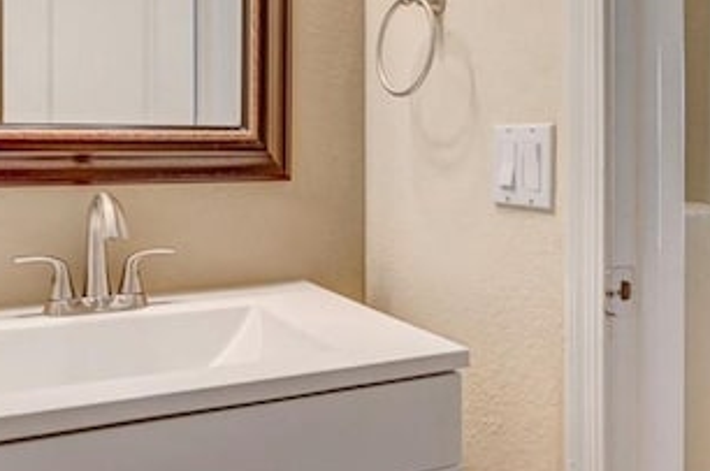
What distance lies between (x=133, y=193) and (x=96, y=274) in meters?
0.17

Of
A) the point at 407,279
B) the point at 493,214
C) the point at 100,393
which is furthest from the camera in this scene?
the point at 407,279

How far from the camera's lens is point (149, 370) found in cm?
124

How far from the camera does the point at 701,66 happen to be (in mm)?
1867

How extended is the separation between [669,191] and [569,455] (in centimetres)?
38

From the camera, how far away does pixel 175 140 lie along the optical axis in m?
1.37

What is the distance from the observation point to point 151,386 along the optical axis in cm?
90

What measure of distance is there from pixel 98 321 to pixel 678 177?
877 millimetres

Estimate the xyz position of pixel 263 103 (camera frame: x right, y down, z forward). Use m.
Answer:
(-0.17, -0.25, 1.44)

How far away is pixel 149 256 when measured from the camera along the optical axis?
4.47 ft

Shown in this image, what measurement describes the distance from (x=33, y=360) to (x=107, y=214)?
0.24 m

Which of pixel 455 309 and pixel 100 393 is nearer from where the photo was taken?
pixel 100 393

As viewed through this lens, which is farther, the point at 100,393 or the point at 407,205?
the point at 407,205

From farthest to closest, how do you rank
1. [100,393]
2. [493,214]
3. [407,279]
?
[407,279]
[493,214]
[100,393]

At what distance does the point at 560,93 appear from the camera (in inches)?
42.6

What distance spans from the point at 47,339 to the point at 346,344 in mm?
457

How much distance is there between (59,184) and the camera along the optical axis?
1291 mm

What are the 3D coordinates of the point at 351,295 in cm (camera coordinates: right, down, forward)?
(-1, 11, 159)

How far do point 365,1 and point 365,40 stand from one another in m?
0.08

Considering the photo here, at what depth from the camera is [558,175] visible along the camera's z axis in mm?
1090

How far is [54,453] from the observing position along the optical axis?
836 mm

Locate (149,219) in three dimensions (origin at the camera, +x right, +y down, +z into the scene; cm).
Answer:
(-36, -3, 138)
